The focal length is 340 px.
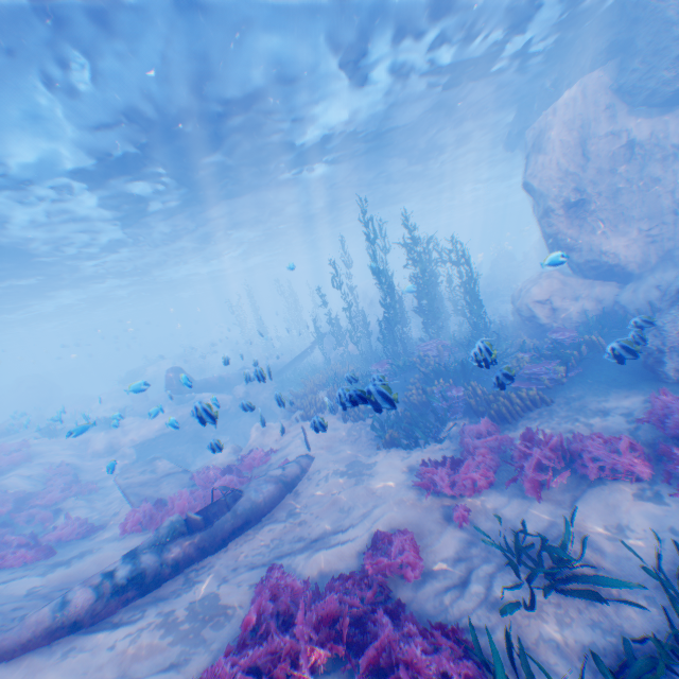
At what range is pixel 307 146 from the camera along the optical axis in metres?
17.7

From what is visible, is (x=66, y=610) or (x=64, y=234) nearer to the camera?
(x=66, y=610)

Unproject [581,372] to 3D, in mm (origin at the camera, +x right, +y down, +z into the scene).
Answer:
(7063, 974, 9891)

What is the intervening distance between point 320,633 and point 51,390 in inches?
1836

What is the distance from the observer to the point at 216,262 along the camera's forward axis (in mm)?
41344

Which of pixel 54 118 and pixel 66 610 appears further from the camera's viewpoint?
pixel 54 118

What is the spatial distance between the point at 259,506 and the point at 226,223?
23.4 meters

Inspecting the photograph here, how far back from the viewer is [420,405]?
490 inches

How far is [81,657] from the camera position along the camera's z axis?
16.7 ft

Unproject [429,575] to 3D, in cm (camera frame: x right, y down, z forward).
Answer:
(155, 409, 588)

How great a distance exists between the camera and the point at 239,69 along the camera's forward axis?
10.9 meters

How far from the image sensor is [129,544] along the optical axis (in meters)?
8.70

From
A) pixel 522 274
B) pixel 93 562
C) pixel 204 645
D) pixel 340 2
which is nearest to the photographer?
pixel 204 645

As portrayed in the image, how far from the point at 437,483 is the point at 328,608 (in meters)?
3.65

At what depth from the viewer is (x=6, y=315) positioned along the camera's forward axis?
37000 mm

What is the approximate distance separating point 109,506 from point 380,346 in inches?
723

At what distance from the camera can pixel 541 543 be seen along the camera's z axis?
552 centimetres

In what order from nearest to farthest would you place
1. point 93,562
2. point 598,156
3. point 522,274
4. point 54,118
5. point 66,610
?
point 66,610 < point 93,562 < point 54,118 < point 598,156 < point 522,274

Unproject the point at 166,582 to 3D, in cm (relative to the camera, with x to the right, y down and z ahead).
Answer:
(-346, 485, 677)

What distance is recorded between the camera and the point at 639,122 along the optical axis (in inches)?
502

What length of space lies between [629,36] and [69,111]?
790 inches

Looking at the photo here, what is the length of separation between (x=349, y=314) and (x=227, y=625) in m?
13.5

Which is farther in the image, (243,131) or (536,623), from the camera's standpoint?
(243,131)
